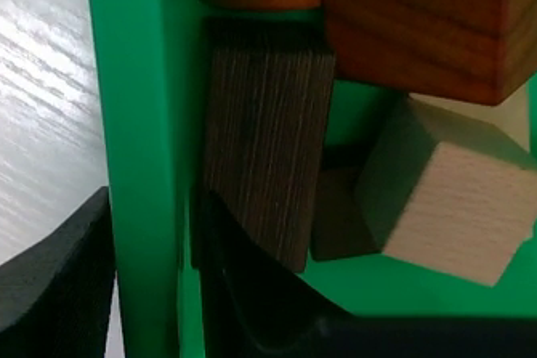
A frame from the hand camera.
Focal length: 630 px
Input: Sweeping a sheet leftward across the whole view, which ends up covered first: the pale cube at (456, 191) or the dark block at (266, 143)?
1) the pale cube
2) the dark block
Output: 1
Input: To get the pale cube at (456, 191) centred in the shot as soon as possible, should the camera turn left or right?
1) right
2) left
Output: 1
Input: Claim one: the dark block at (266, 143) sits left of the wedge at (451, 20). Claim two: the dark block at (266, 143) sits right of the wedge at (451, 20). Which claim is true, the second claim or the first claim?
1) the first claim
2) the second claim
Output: 1
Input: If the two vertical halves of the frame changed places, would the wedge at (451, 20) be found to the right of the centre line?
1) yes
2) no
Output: 2
